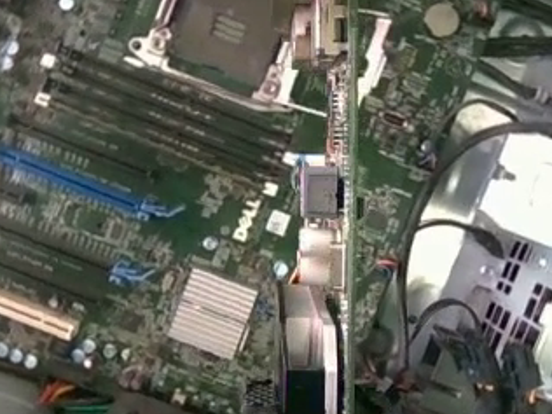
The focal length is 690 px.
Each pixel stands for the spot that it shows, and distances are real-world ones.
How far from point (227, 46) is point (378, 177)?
11.7 centimetres

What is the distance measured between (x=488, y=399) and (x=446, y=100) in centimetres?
17.3

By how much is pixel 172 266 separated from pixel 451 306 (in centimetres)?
17.1

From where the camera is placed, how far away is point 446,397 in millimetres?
342

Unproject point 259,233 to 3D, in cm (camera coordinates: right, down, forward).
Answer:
(-1.0, 1.5, 41.0)

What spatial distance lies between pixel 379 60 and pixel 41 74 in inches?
7.83

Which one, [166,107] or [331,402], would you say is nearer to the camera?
[331,402]

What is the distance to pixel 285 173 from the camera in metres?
0.404

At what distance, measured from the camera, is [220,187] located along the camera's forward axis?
0.408 metres

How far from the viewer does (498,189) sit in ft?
1.077

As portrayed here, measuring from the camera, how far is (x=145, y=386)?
1.356ft

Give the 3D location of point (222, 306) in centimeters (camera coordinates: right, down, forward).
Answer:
(-3.1, 5.8, 40.5)

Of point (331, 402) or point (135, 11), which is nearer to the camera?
point (331, 402)

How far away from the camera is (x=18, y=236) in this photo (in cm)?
40.8

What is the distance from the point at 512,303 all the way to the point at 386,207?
0.293ft

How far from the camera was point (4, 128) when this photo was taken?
40.7cm

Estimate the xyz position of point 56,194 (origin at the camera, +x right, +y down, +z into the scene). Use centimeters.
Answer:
(-13.0, -0.7, 40.9)

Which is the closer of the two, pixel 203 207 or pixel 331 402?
pixel 331 402

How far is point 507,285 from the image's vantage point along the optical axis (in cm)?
40.4

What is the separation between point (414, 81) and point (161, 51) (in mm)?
150

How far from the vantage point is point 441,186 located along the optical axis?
41.4 centimetres
